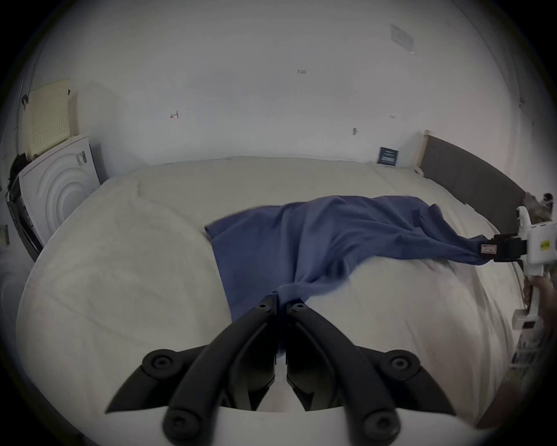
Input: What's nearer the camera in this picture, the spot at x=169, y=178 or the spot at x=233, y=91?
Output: spot at x=169, y=178
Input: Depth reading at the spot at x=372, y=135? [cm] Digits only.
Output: 81.4
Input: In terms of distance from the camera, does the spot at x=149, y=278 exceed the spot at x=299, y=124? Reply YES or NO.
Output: NO
